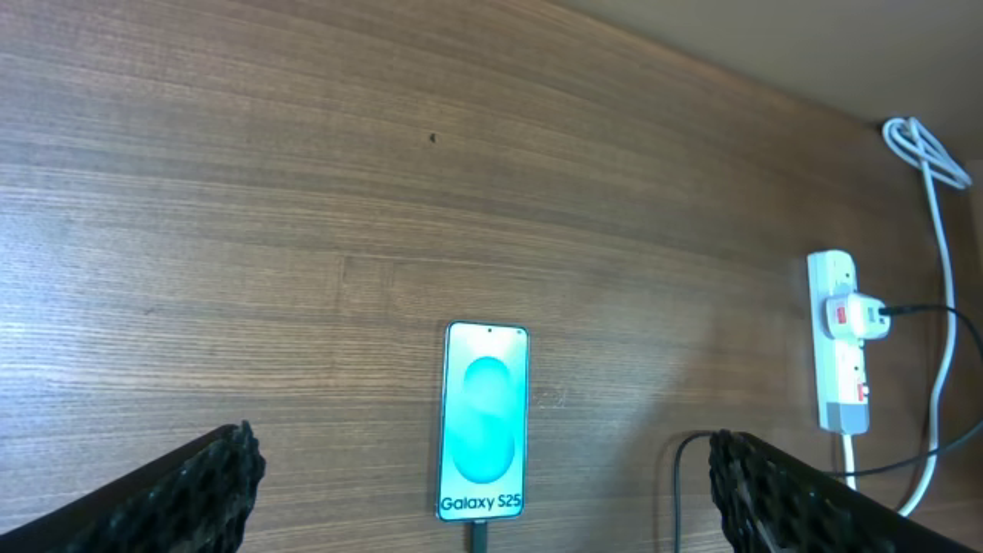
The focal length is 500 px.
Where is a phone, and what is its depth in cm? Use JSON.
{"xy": [486, 351], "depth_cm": 38.8}
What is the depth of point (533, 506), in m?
0.392
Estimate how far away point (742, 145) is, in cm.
57.2
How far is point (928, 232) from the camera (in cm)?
71.3
